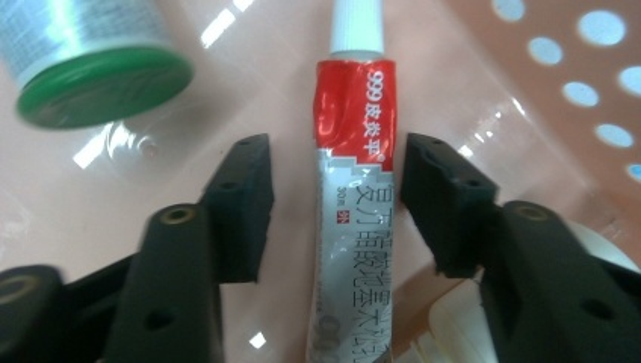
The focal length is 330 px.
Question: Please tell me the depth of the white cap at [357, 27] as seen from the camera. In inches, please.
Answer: roughly 3.3 inches

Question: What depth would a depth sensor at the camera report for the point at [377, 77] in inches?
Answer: roughly 3.3 inches

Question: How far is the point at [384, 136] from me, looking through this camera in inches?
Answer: roughly 3.2 inches

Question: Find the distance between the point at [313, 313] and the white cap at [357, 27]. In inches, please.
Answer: roughly 3.1 inches

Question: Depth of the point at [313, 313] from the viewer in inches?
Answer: roughly 3.6 inches

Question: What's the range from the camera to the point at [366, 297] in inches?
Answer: roughly 3.4 inches

